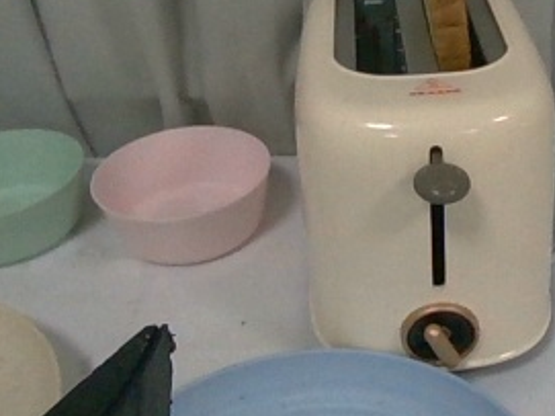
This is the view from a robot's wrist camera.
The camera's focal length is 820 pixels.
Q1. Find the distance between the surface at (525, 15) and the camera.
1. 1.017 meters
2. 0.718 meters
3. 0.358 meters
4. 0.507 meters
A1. 4.

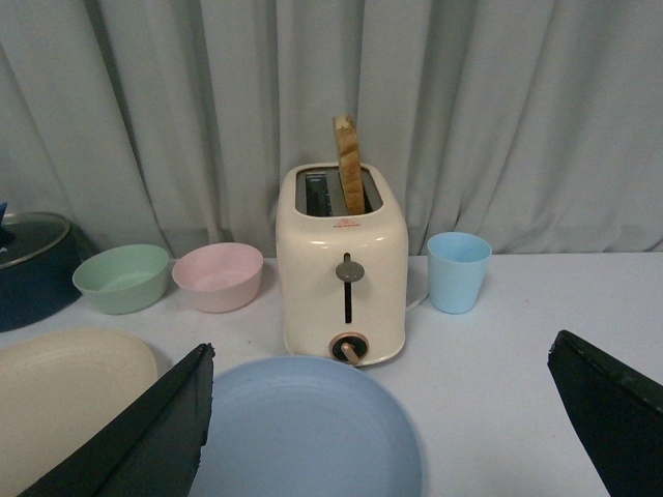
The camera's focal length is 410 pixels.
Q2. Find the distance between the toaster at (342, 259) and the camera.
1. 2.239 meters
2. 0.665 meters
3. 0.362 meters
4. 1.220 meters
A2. 3.

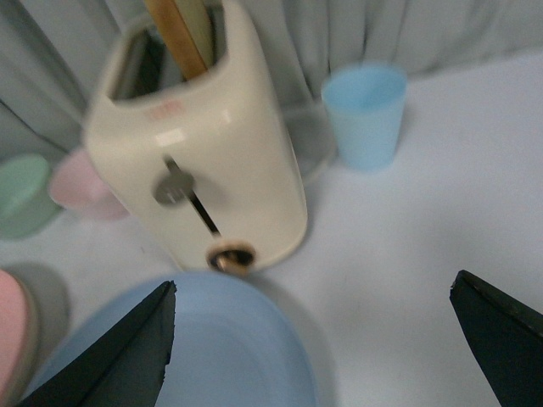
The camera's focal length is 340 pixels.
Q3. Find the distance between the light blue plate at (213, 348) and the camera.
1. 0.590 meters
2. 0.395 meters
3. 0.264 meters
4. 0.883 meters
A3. 3.

